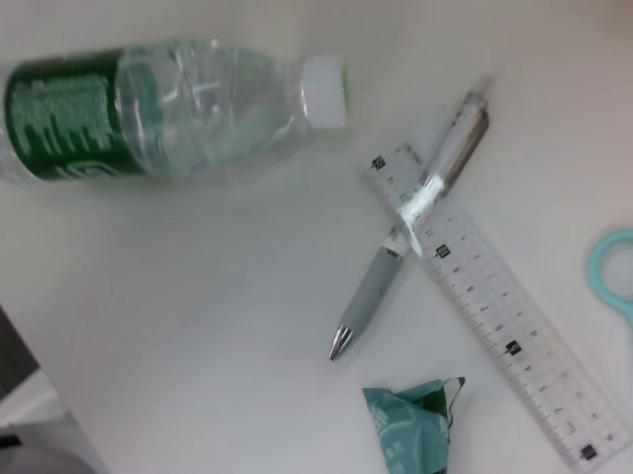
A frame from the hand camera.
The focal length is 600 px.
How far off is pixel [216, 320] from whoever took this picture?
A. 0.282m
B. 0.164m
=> A.
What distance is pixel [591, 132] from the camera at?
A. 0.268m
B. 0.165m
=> A.
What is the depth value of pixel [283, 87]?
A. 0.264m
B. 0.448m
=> A.
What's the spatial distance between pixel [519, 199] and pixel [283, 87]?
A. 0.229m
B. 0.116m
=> B.
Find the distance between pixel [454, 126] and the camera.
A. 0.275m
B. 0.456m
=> A.
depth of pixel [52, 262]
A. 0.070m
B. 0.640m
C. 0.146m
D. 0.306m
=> D.
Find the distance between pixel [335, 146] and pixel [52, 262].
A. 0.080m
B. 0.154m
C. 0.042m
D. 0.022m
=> B.
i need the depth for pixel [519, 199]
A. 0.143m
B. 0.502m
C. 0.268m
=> C.
